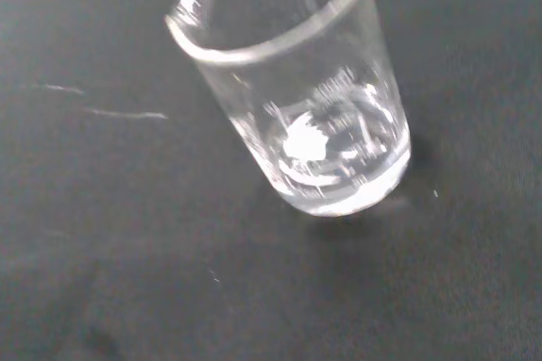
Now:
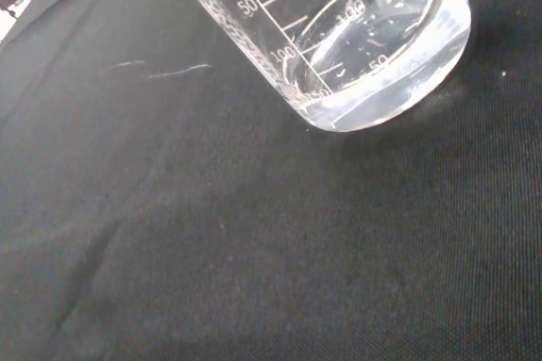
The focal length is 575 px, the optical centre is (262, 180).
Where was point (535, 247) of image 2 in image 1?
[467, 325]
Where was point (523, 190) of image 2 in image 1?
[456, 285]
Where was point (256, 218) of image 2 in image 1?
[249, 277]
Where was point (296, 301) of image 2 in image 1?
[298, 350]
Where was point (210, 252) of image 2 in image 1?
[209, 302]
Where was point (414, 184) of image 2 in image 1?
[380, 268]
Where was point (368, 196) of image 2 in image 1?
[345, 272]
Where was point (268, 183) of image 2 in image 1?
[254, 247]
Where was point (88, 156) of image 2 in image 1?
[33, 185]
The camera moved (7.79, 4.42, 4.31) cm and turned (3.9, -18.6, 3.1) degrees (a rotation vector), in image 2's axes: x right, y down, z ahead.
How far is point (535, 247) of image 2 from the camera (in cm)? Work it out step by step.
Match in image 1: (467, 325)
Lens distortion: small
Corrected for the turn = (467, 325) rotated by (-3.9, 18.6, -3.1) degrees = (734, 382)
Parallax in x = 734 - 535 = 199 px
Pixels from centre = 734 - 262 = 472 px
Depth = (focal length · move right - pixels from centre · move ahead) / parallax = (575 · 7.79 - 472 · 4.31) / 199 = (4479.25 - 2034.32) / 199 = 2444.93 / 199 = 12.3 cm
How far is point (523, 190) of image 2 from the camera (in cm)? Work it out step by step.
Match in image 1: (456, 285)
Lens distortion: small
Corrected for the turn = (456, 285) rotated by (-3.9, 18.6, -3.1) degrees = (713, 332)
Parallax in x = 713 - 523 = 190 px
Pixels from centre = 713 - 262 = 451 px
Depth = (focal length · move right - pixels from centre · move ahead) / parallax = (575 · 7.79 - 451 · 4.31) / 190 = (4479.25 - 1943.81) / 190 = 2535.44 / 190 = 13.3 cm
